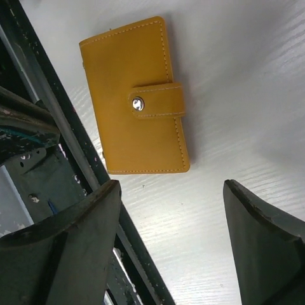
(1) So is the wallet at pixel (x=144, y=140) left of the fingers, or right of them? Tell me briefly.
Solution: Left, I think.
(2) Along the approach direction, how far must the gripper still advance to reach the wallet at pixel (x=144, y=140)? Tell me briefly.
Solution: 5.1 centimeters ahead.
